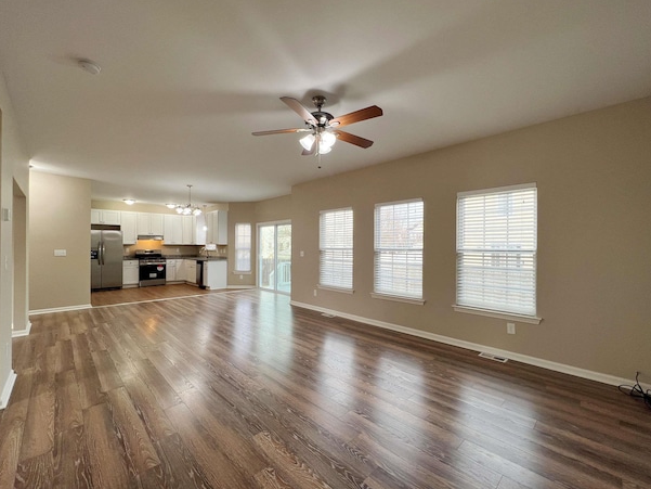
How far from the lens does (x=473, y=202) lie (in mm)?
3650

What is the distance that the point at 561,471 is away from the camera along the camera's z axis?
165 cm

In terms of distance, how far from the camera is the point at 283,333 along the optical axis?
428 centimetres

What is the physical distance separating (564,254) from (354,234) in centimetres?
293

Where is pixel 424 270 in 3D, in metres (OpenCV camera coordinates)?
(1.44, 0.38, 4.09)

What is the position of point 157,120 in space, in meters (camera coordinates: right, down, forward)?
(-1.83, -1.35, 3.13)

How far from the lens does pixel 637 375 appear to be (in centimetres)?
256

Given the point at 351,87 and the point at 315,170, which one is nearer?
the point at 351,87

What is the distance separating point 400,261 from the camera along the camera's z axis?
175 inches

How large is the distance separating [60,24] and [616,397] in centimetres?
508

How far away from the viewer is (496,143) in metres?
3.43

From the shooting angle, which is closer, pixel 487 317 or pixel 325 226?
pixel 487 317

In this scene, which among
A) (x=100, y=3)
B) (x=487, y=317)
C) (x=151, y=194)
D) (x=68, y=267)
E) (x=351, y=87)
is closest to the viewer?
(x=100, y=3)

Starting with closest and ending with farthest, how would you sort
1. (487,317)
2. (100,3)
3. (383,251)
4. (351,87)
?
(100,3) < (351,87) < (487,317) < (383,251)

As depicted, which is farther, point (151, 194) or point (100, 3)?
point (151, 194)

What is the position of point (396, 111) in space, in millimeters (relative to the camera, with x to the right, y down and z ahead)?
(726, -1346, 2861)

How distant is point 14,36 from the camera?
1.89 meters

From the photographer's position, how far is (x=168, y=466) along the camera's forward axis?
1.67 metres

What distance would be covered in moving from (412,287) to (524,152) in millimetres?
2242

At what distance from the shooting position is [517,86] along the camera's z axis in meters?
2.40

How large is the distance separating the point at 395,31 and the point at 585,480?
2.91 m

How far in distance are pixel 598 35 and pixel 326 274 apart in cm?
467

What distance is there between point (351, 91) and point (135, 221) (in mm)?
8968
